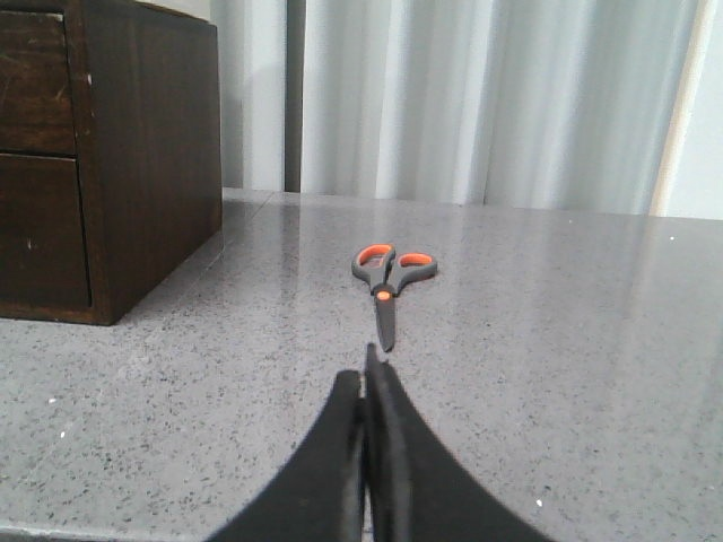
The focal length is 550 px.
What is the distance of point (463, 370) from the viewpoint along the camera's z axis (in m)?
0.350

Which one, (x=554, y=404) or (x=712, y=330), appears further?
(x=712, y=330)

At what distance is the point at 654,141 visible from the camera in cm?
75.7

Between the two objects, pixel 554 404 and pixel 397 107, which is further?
pixel 397 107

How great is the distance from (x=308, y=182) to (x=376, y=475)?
727 millimetres

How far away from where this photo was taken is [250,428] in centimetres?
28.3

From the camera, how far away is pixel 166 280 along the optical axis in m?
0.458

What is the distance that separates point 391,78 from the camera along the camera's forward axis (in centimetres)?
72.6

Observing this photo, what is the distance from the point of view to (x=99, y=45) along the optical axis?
329mm

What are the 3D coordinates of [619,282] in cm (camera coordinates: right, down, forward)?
(24.3, 2.3, 52.1)

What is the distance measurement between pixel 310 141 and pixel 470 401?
0.534 metres

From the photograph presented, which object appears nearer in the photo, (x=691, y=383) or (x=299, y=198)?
(x=691, y=383)

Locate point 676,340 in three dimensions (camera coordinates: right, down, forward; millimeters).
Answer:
(233, 60, 411)

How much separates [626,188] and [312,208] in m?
0.440

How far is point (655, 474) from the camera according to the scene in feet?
0.881

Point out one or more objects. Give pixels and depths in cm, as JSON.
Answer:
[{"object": "scissors", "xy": [388, 285], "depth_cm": 45.8}]

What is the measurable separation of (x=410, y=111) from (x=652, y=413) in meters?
0.526

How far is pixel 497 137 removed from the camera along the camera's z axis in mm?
770
